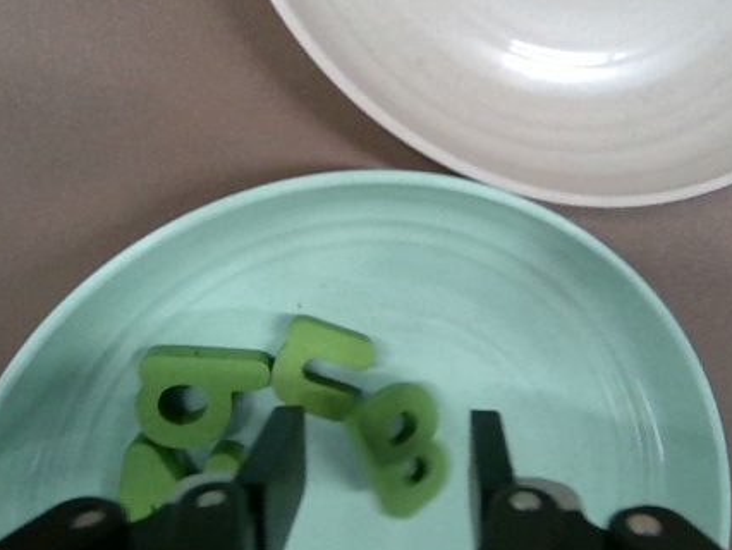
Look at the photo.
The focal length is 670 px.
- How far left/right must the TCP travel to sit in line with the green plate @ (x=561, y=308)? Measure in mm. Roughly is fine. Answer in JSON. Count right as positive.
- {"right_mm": 47}
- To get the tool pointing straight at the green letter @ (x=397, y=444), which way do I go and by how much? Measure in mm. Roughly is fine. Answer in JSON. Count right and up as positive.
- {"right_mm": 3, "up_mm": 9}
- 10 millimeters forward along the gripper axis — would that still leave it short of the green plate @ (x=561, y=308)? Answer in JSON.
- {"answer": true}
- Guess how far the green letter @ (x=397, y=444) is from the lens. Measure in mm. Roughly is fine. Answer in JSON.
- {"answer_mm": 155}
